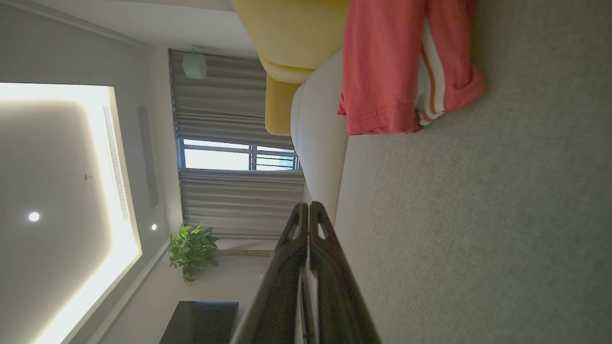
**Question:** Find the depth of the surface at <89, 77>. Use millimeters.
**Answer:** Maybe 2186 mm.

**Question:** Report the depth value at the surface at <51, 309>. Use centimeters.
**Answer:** 206.6 cm from the camera.

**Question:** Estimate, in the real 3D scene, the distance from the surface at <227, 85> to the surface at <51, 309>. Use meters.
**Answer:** Roughly 3.210 m in a straight line.

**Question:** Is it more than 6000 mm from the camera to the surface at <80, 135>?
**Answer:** No

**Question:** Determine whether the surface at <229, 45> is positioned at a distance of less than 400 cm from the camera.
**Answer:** Yes

